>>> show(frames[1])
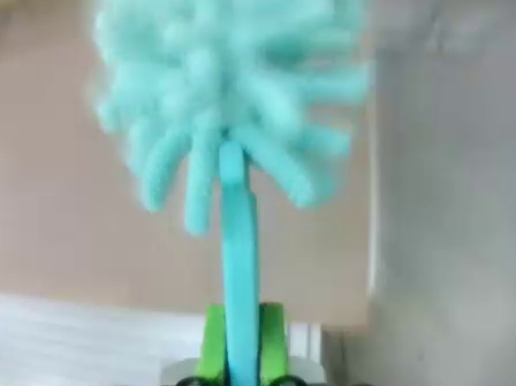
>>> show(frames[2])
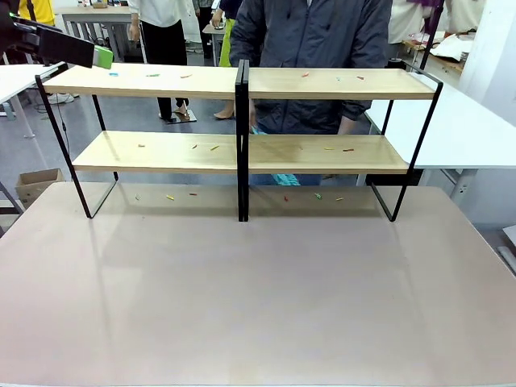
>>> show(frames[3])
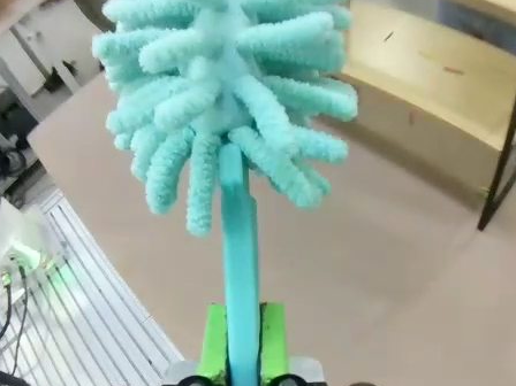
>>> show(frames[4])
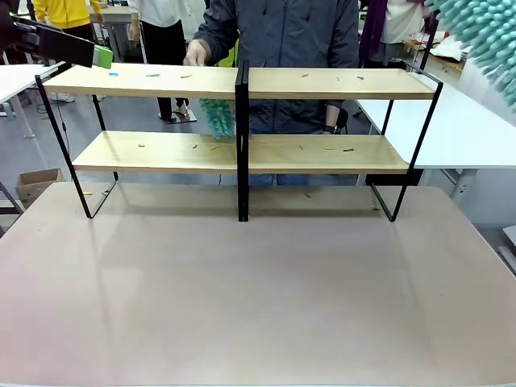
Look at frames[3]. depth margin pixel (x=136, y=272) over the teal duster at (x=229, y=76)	550 millimetres
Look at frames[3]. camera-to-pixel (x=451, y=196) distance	588 millimetres
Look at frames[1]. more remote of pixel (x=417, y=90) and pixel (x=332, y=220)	pixel (x=417, y=90)
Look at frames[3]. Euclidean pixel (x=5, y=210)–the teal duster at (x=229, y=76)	939 millimetres
